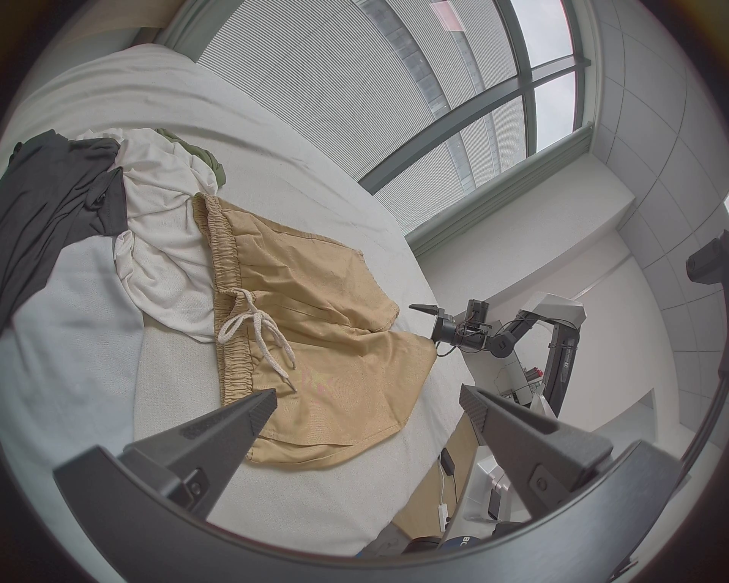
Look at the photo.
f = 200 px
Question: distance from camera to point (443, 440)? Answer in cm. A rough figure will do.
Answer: 44

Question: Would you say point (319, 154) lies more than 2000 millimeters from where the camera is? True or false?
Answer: False.

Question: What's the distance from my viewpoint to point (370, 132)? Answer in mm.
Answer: 1089

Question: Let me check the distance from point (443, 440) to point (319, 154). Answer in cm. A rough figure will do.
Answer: 128

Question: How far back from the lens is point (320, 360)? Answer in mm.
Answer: 286

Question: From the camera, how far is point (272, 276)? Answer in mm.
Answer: 234

